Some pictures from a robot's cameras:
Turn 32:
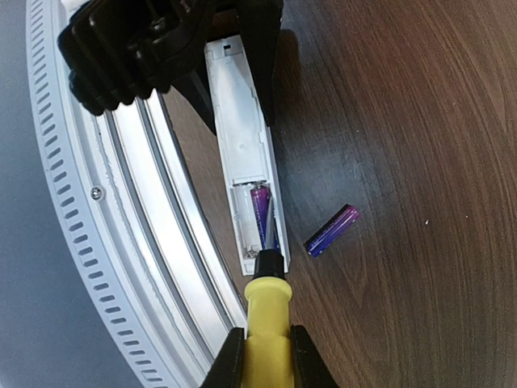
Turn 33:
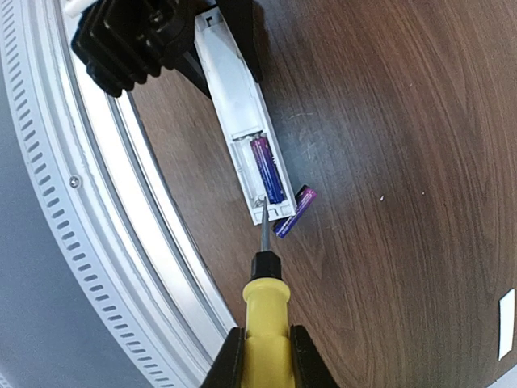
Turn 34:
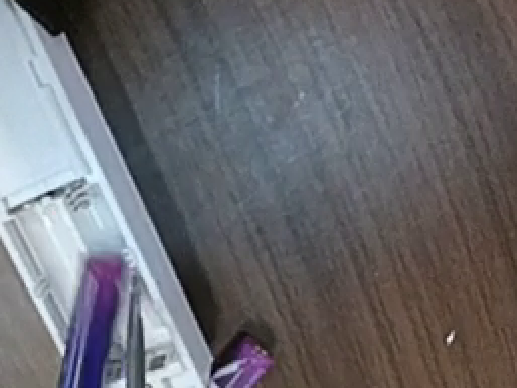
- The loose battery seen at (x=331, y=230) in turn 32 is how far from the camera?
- 179 millimetres
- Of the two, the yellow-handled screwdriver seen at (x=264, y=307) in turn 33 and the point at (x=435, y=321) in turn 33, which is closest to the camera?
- the yellow-handled screwdriver seen at (x=264, y=307) in turn 33
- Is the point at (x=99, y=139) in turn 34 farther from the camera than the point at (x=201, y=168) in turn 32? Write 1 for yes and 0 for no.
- 0
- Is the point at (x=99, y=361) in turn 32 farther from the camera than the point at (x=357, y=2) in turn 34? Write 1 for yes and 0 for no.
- 1
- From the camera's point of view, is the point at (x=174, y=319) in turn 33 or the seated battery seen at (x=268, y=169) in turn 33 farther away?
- the point at (x=174, y=319) in turn 33
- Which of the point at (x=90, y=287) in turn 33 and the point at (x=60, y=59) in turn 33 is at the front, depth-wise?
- the point at (x=60, y=59) in turn 33
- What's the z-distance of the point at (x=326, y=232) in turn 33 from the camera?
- 213 millimetres
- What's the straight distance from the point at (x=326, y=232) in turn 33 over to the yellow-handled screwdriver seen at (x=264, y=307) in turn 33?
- 131 millimetres
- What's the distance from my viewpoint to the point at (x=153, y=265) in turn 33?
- 211 millimetres
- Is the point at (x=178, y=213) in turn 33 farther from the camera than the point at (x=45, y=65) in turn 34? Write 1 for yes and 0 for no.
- 1
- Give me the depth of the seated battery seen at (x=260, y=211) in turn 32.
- 154 millimetres
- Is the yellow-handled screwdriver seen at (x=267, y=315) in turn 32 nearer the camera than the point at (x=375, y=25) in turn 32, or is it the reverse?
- the yellow-handled screwdriver seen at (x=267, y=315) in turn 32
